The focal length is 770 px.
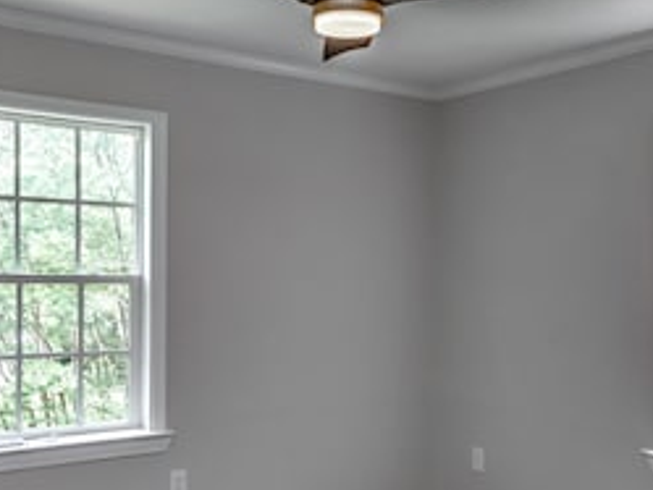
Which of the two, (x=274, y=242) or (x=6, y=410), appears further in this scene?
(x=274, y=242)

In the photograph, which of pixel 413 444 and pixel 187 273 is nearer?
pixel 187 273

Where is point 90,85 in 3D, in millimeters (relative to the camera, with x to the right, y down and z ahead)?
(-1002, -673, 3307)

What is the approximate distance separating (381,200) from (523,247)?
80 centimetres

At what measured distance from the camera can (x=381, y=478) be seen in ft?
13.6

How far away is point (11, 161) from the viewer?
316cm

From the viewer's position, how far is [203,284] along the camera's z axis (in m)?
3.56

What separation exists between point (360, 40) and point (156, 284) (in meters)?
1.73

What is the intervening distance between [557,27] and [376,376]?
1.97 m

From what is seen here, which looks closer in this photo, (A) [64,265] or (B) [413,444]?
(A) [64,265]

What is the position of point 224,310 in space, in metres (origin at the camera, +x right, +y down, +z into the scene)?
(-0.48, 0.31, 3.63)

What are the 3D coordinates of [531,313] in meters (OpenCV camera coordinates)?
(1.01, 0.34, 3.81)

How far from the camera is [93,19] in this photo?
10.5 feet

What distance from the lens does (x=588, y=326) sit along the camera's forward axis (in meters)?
3.53

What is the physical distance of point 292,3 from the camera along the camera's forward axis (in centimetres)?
294

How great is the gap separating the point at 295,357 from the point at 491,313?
105 centimetres

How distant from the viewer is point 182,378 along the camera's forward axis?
11.5 ft

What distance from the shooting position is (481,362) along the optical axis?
4.08 m

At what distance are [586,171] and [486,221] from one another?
2.10ft

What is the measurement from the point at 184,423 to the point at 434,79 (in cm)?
219

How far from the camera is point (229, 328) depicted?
3.64m
